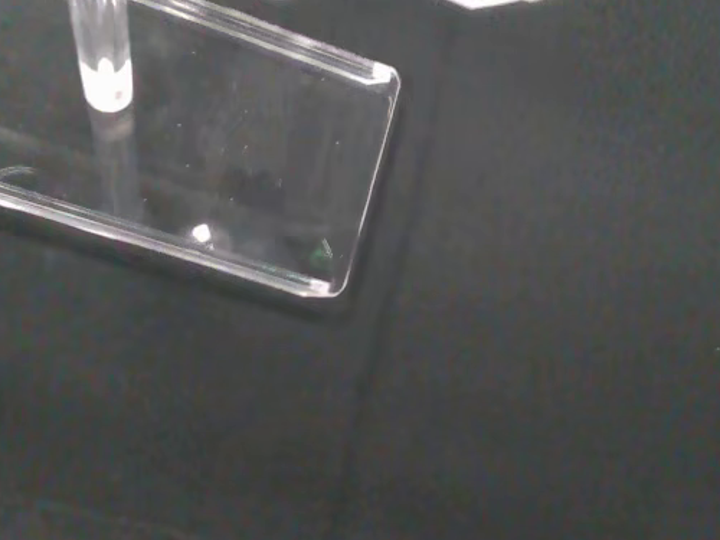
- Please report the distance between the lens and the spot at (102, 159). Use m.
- 0.312 meters.
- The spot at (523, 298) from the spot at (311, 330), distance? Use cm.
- 8.3 centimeters.
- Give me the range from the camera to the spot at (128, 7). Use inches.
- 13.0 inches.
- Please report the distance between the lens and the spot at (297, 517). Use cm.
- 29.6 centimeters.
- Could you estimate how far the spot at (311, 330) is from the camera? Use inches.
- 12.4 inches.
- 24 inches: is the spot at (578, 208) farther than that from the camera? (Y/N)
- N.
